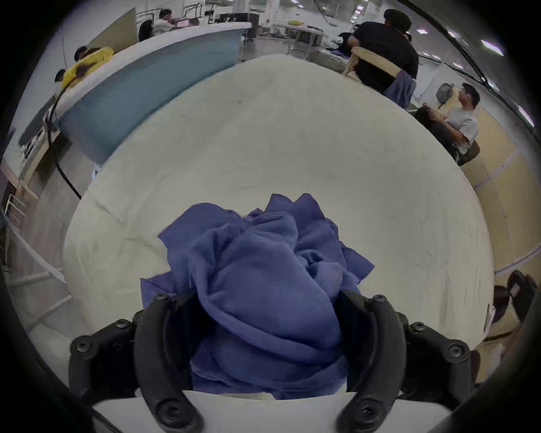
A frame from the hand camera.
Compute the depth of the surface at (315, 159) in camera coordinates.
1. 37.1 cm
2. 102.7 cm
3. 61.7 cm
4. 22.3 cm
4
Please report the distance between the lens and the surface at (377, 322).
1. 5.5 cm
2. 3.4 cm
1
Quick one: the surface at (408, 196) nearer the lens than the surface at (171, 216)?
1. No
2. Yes
1
How far is the surface at (257, 190) from where the picture was taken?
1. 18.6 cm
2. 37.4 cm
3. 75.3 cm
4. 151.7 cm
1
Checking: how far is the surface at (339, 204) from my camera right now?
1. 19.8 cm
2. 36.0 cm
1
